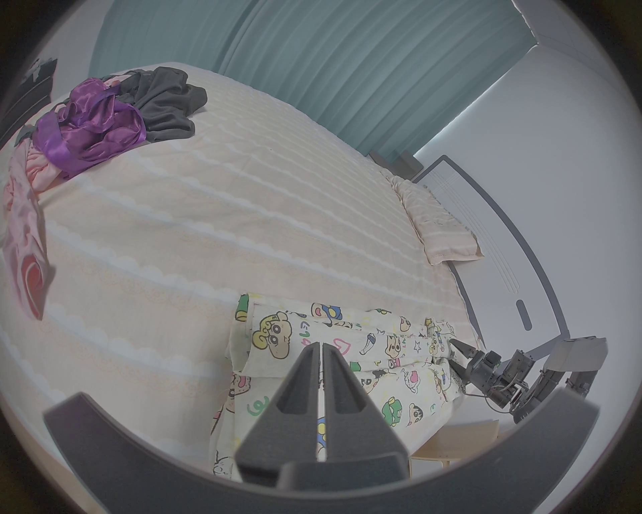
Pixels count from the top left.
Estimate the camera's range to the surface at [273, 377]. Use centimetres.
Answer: I'd say 13.1 cm.
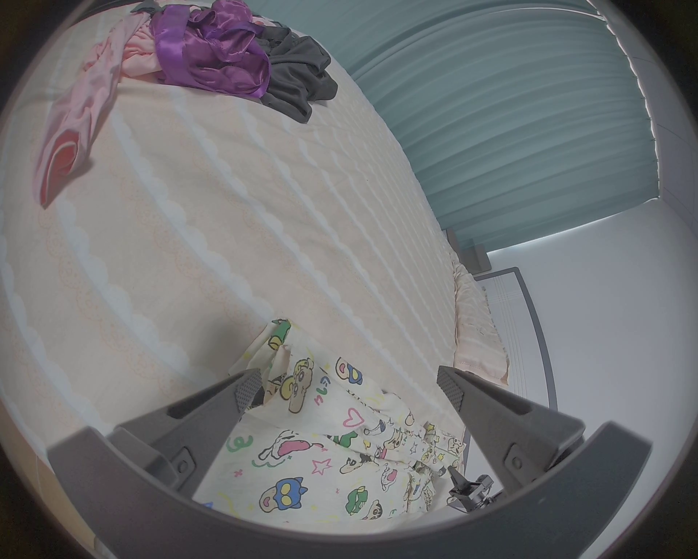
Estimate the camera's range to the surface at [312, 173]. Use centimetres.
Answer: I'd say 26.9 cm.
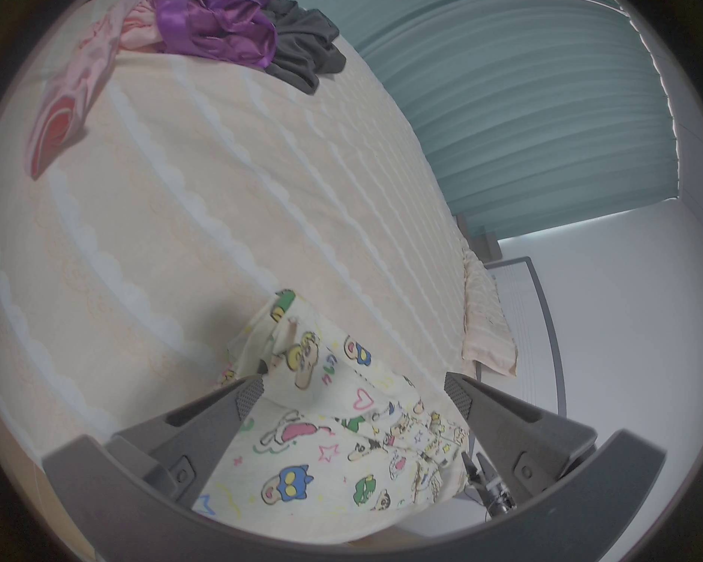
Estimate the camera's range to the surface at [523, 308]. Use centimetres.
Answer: I'd say 92.1 cm.
